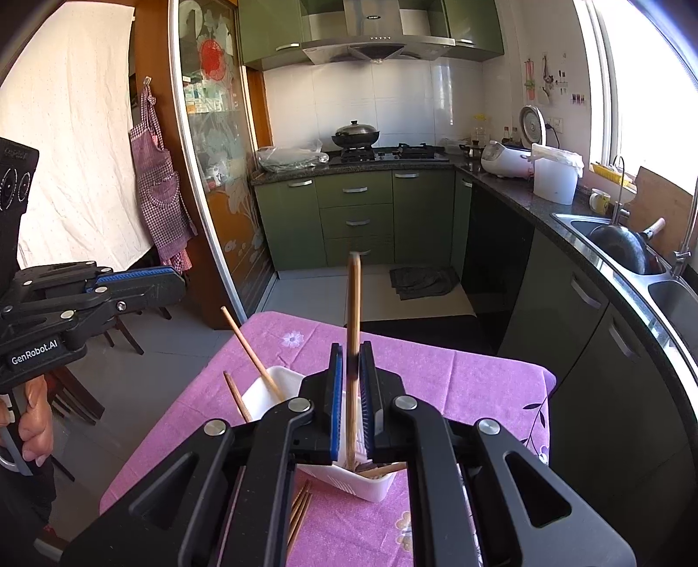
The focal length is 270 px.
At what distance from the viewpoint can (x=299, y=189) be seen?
157.8 cm

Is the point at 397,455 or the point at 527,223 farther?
the point at 527,223

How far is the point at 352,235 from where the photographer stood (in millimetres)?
1754

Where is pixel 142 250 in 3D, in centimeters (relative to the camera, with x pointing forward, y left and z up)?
(102.2, 99.3, 18.3)

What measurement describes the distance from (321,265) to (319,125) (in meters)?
1.10

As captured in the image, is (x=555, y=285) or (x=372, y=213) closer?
(x=555, y=285)

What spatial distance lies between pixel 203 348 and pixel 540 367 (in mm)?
1675

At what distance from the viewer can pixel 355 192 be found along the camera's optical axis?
1.57m

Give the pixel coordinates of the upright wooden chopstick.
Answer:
(354, 314)

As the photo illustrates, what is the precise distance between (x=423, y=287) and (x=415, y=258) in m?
0.22

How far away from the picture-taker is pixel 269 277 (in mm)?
1907

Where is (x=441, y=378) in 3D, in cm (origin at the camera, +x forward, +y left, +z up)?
(38.5, -14.8, -14.2)

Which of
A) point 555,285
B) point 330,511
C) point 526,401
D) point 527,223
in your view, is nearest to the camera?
point 330,511

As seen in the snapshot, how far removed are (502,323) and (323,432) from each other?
3.932 ft

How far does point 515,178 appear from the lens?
42.63 inches

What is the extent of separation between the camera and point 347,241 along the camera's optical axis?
1.79 m

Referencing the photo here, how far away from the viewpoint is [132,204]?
92.4 centimetres

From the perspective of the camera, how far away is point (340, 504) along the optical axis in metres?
0.25
